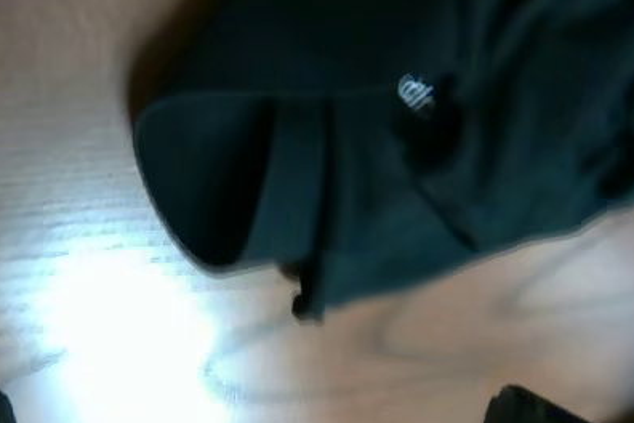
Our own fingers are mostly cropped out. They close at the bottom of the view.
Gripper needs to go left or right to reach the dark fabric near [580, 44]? Right
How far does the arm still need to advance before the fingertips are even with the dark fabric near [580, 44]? 8 inches
